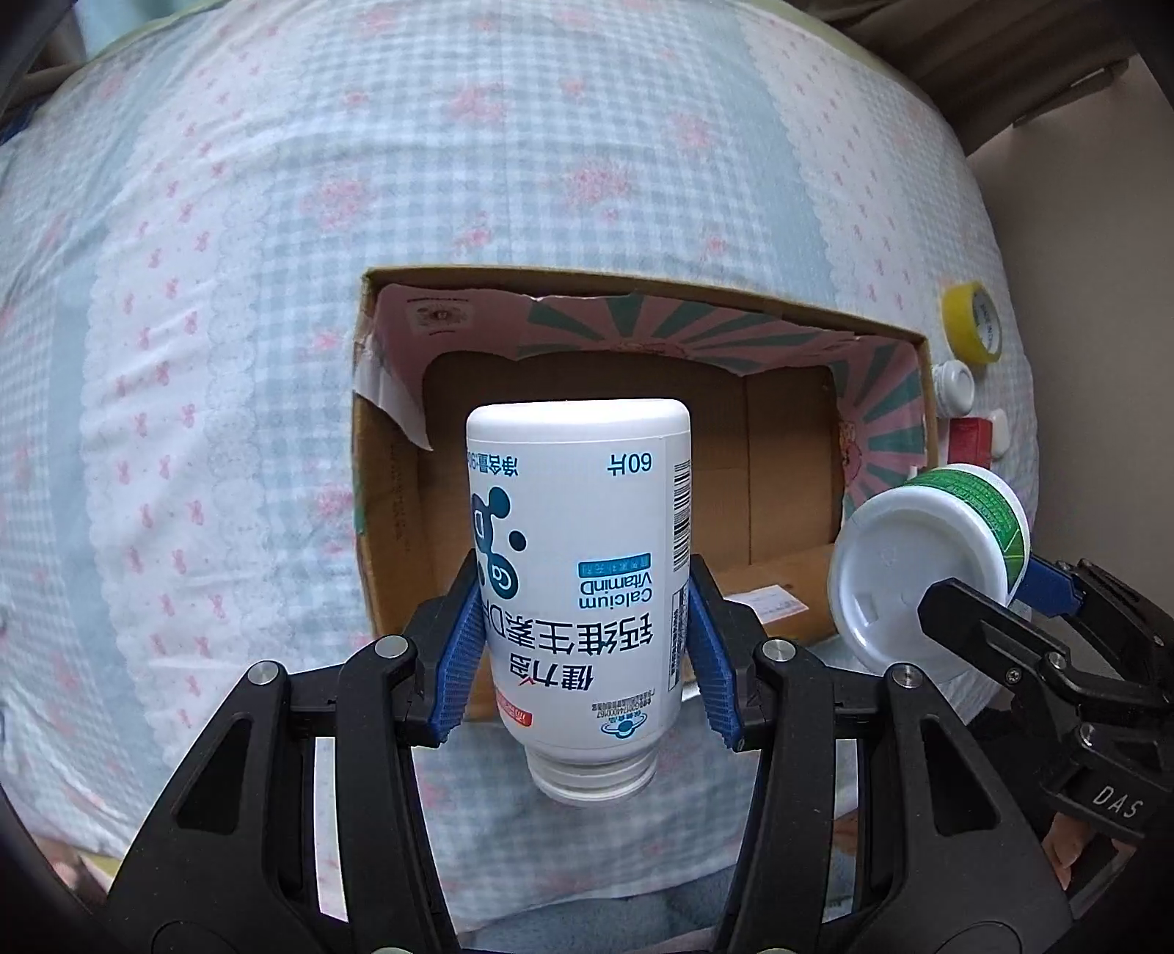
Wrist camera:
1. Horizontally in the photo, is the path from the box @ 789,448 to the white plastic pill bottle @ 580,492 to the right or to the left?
left
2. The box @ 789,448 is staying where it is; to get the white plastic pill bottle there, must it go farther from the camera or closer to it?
farther
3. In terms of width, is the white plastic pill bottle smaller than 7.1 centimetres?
yes
